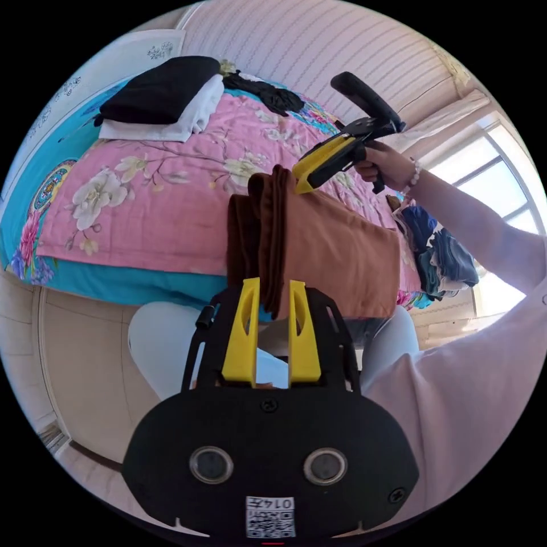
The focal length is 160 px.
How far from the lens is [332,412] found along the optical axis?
0.139 feet

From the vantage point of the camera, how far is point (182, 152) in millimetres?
248

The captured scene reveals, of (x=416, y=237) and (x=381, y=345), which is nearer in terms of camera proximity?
(x=381, y=345)

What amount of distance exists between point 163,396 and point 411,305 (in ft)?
3.46

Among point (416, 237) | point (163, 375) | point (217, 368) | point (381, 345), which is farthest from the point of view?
point (416, 237)

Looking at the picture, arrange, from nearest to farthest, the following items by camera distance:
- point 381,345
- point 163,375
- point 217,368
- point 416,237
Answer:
point 217,368, point 163,375, point 381,345, point 416,237

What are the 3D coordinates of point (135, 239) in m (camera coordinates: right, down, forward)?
(-0.227, -0.064, 0.196)

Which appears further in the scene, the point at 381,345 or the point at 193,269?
the point at 381,345

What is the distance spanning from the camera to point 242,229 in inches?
10.03

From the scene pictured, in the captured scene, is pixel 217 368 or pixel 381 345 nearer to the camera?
pixel 217 368

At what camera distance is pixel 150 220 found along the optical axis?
20.8 cm

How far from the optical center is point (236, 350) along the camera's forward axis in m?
0.07

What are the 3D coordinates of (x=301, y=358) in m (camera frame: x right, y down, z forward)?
(0.012, 0.036, 0.067)

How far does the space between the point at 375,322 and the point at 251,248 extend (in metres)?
0.57

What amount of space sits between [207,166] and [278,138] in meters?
0.35

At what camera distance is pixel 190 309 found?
0.858 feet

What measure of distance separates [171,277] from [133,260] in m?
0.07

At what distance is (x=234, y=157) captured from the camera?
306mm

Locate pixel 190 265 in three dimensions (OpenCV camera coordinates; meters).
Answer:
(-0.139, -0.022, 0.239)

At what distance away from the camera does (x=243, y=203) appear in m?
0.26

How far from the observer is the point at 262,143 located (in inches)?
15.06

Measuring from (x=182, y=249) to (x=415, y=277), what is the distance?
971 millimetres

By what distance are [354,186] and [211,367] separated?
2.516 ft
